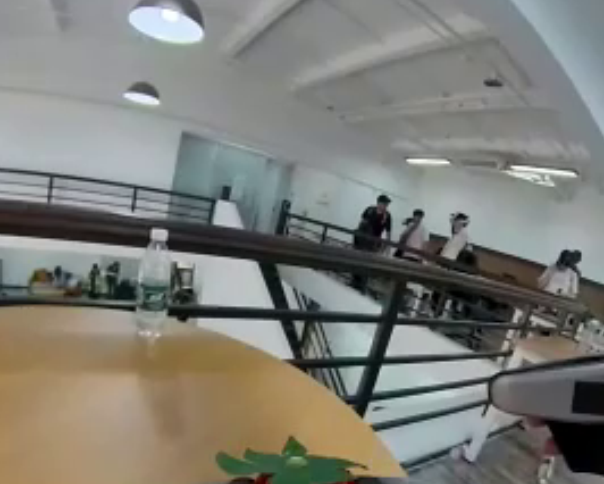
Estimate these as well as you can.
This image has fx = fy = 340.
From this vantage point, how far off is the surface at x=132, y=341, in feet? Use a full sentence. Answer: Relative to the camera, the surface at x=132, y=341 sits at a depth of 2.1 feet.
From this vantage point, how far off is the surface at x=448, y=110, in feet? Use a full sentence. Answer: Relative to the camera, the surface at x=448, y=110 sits at a depth of 17.8 feet.
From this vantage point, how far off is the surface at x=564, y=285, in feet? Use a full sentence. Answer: Relative to the camera, the surface at x=564, y=285 sits at a depth of 11.8 feet.
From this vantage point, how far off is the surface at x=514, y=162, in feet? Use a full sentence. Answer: Relative to the camera, the surface at x=514, y=162 sits at a depth of 18.9 feet.
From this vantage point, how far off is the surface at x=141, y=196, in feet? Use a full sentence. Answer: Relative to the camera, the surface at x=141, y=196 sits at a depth of 20.2 feet.
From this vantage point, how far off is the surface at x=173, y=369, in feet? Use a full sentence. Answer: Relative to the camera, the surface at x=173, y=369 sits at a depth of 1.9 feet.
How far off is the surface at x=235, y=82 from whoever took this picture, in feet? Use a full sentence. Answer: The depth of the surface at x=235, y=82 is 21.1 feet.
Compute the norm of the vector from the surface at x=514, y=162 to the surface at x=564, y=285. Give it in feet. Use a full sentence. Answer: The estimated distance from the surface at x=564, y=285 to the surface at x=514, y=162 is 9.8 feet.
